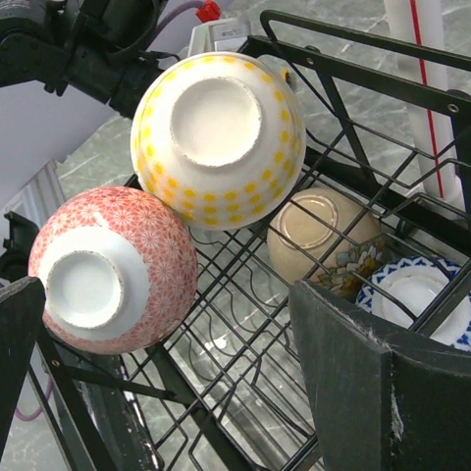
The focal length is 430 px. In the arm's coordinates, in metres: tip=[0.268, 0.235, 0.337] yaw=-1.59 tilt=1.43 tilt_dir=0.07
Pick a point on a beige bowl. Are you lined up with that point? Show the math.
Beige bowl: pixel (303, 230)
Spot straight below the gripper: (366, 408)
Gap right in the image ≈ -0.008 m
Gap up in the image ≈ 0.147 m
Image right, in the arm's axes = (cos(yaw), sin(yaw)) = (cos(-1.59), sin(-1.59)) = (-0.019, -1.000)
Image up, in the arm's axes = (-sin(yaw), cos(yaw)) = (1.000, -0.019)
Move = gap right × image right + gap up × image up = -0.008 × (-0.019, -1.000) + 0.147 × (1.000, -0.019) = (0.147, 0.005) m
Target = tip + move = (0.268, 0.235) + (0.147, 0.005) = (0.415, 0.240) m
Length of the move = √(0.147² + 0.005²) = 0.147 m
Lined up (within 0.02 m)? 0.147 ≥ 0.02, so no
